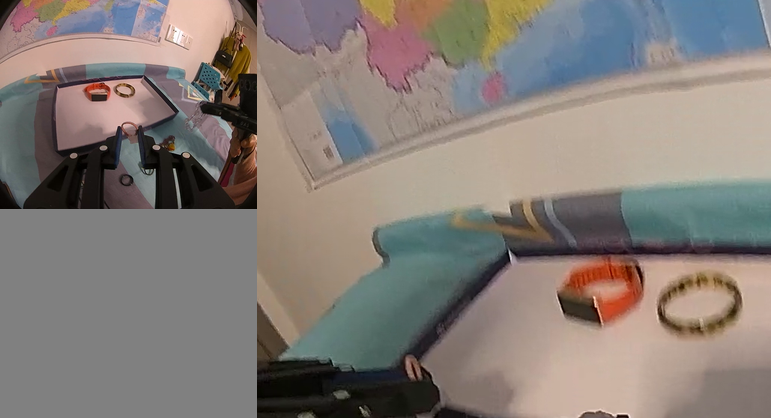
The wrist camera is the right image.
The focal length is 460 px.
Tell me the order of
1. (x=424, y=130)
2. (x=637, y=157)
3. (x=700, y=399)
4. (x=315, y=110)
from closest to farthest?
(x=700, y=399) < (x=637, y=157) < (x=424, y=130) < (x=315, y=110)

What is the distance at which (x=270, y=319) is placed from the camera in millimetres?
1391

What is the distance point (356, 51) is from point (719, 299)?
1.762 feet

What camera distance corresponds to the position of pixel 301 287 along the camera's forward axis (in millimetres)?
1154

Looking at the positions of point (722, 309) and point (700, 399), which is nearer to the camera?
point (700, 399)

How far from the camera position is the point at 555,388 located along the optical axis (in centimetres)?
29.0

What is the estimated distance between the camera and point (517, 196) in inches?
21.13

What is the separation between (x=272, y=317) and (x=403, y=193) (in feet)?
3.45

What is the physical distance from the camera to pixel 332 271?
96.7 cm

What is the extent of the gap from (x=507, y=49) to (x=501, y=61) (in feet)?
0.05

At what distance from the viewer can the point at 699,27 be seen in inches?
13.17

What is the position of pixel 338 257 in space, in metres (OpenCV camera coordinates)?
(-0.365, 0.085, 0.907)

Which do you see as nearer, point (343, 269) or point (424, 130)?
point (424, 130)

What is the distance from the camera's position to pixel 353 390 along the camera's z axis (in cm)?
19.7

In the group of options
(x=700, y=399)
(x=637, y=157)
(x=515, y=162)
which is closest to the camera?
(x=700, y=399)

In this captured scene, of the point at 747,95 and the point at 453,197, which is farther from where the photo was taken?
the point at 453,197

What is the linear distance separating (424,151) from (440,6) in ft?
0.65

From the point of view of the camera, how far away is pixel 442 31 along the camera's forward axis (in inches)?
19.02

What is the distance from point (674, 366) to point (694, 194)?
180 millimetres

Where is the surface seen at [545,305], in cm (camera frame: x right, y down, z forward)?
(2.7, 8.2, 38.4)

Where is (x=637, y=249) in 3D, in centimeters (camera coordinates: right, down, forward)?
(10.0, 3.1, 36.4)

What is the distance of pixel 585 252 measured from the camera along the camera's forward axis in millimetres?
398

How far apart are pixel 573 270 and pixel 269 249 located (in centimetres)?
108.1
